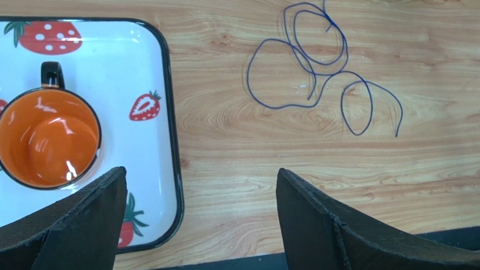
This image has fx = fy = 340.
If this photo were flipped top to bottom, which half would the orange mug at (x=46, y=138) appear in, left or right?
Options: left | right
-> left
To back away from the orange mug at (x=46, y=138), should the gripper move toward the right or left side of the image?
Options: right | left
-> right
